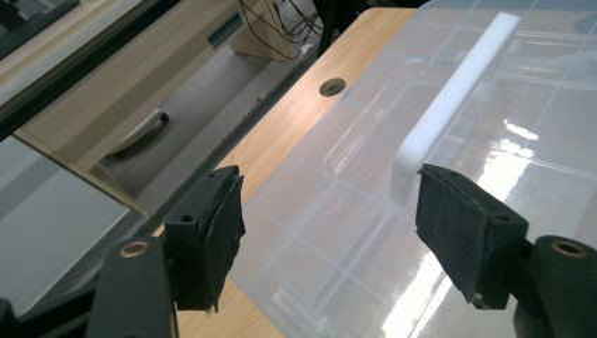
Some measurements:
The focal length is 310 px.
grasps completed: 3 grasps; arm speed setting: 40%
Judge whether the spot at column 309, row 95 lies more than 1.1 meters away from the camera.
=> No
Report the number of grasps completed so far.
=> 3 grasps
Find the depth of the white handle at column 451, row 106. Give it in metres. Answer in a sentence.
=> It's 0.146 meters away.
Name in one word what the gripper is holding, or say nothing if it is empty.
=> Nothing
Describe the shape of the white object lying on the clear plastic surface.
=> It is a long, straight, narrow bar.
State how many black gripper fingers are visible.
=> There are two black gripper fingers.
